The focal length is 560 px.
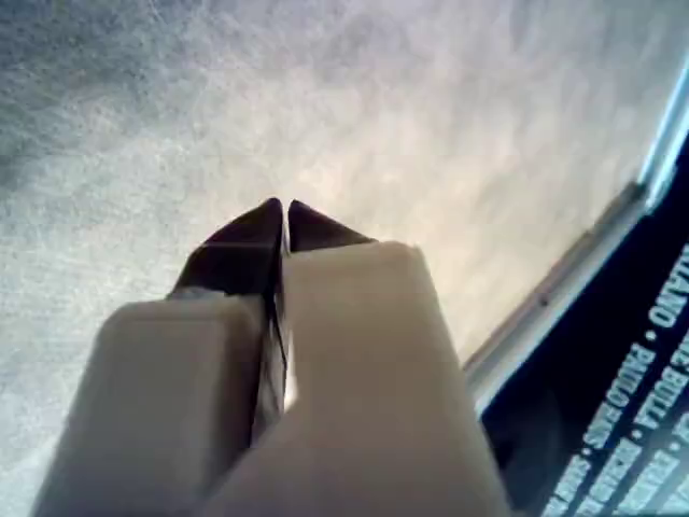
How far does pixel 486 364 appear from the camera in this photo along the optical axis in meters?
0.335
